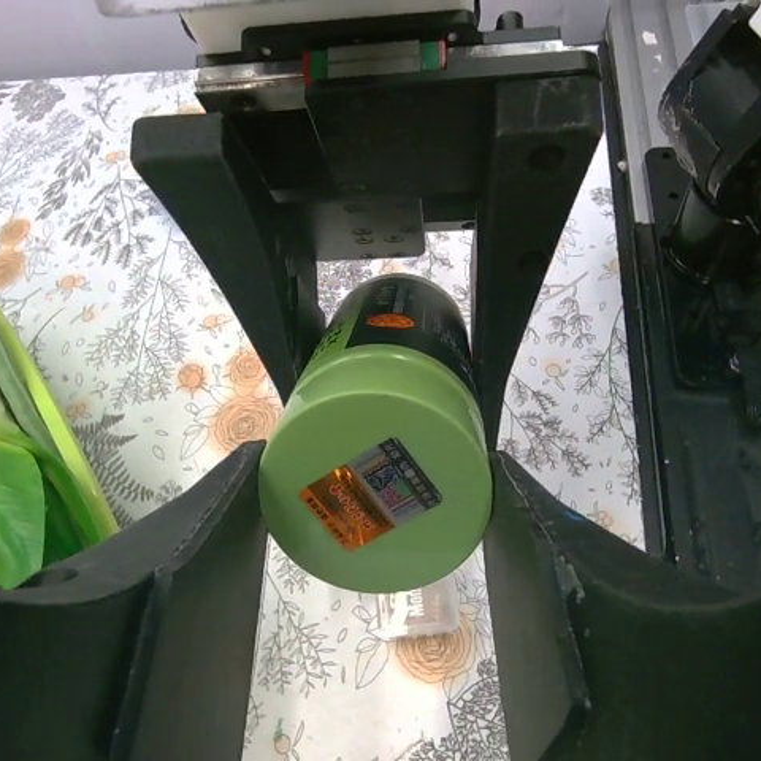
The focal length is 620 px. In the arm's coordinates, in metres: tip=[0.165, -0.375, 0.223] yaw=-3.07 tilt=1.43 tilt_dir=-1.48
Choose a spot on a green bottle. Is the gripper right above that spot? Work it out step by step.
Green bottle: at (373, 468)
Spot straight below the gripper: (378, 461)
Offset right in the image: about 0.002 m
Offset up in the image: about -0.011 m
Image right, in the arm's axes = (cos(yaw), sin(yaw)) = (cos(-3.07), sin(-3.07)) = (-0.997, -0.072)
Image up, in the arm's axes = (-sin(yaw), cos(yaw)) = (0.072, -0.997)
Move = offset right * image right + offset up * image up = 0.002 * (-0.997, -0.072) + (-0.011) * (0.072, -0.997) = (-0.003, 0.011) m
Target = tip + move = (0.165, -0.375) + (-0.003, 0.011) = (0.162, -0.364) m
Length of the move = sqrt((-0.003)^2 + 0.011^2) = 0.011 m
Lined up (within 0.02 m)? 0.011 < 0.02, so yes
